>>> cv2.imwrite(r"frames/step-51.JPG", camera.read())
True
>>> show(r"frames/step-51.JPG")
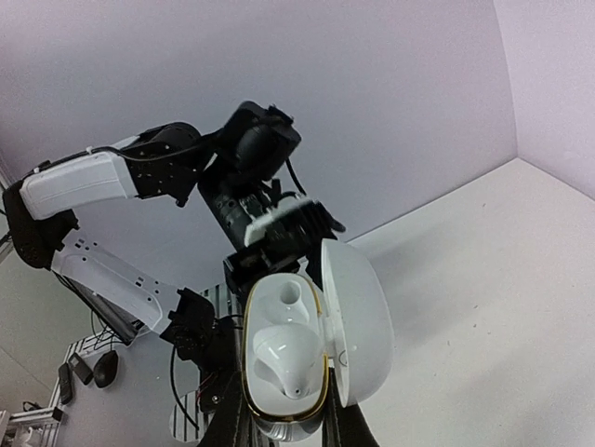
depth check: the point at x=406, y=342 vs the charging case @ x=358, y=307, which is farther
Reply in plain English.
My answer is the point at x=406, y=342.
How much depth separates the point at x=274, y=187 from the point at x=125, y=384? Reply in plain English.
The point at x=125, y=384 is 23.3 centimetres farther back.
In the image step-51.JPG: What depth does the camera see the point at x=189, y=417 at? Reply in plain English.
It's 45.0 centimetres away.
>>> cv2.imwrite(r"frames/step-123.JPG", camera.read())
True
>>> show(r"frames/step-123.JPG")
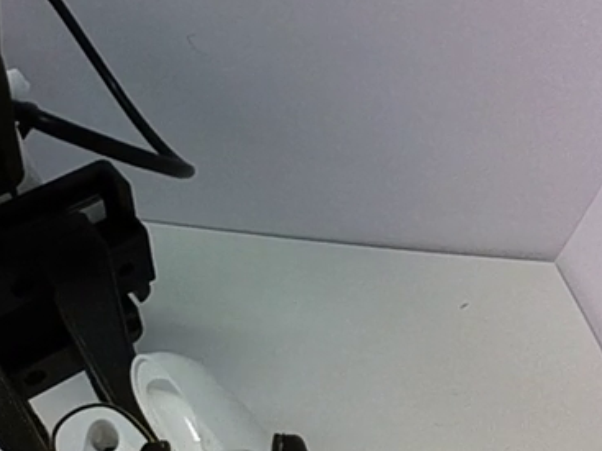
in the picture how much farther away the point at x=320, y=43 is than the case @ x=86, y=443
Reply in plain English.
40.8 centimetres behind.
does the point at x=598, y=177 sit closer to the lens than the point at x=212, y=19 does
no
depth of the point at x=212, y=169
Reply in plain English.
Around 60.6 centimetres.
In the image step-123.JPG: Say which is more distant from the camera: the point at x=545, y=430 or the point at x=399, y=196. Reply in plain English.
Probably the point at x=399, y=196.
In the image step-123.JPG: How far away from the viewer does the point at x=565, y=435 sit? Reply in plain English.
It's roughly 54.8 centimetres from the lens.
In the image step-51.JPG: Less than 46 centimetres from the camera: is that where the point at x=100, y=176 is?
yes
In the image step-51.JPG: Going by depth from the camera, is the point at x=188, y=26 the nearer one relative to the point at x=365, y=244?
yes
